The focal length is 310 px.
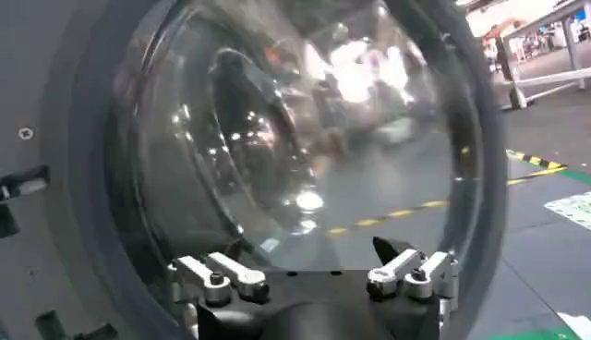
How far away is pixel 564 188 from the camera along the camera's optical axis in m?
1.223

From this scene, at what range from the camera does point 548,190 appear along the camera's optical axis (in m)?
1.243

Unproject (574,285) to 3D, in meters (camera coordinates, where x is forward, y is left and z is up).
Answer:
(0.734, -0.680, -0.279)

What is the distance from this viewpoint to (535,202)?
118.7 cm

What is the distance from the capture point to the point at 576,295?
0.705 meters

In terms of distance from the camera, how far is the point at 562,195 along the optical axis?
117.2cm

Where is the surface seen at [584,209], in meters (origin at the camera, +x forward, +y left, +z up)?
(1.037, -0.997, -0.133)

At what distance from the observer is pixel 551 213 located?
107.3cm

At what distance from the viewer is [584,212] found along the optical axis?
3.326 ft

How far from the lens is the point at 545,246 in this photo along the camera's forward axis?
915 millimetres

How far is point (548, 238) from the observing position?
94.7cm

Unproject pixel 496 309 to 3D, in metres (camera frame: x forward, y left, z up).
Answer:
(0.741, -0.497, -0.342)
